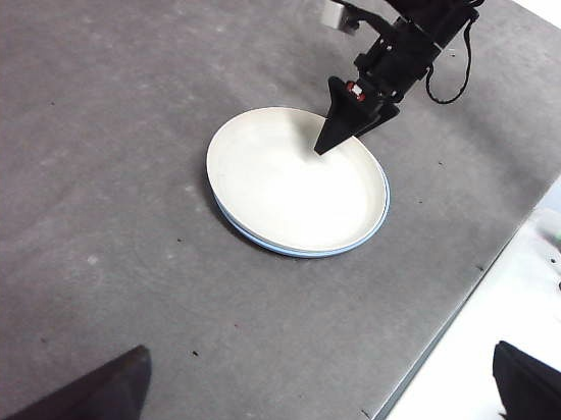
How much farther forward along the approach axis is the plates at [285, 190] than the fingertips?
~0.406 m
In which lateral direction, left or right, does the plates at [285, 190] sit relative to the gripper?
left
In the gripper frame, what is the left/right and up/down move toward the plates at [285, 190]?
left 0.045 m, down 0.053 m
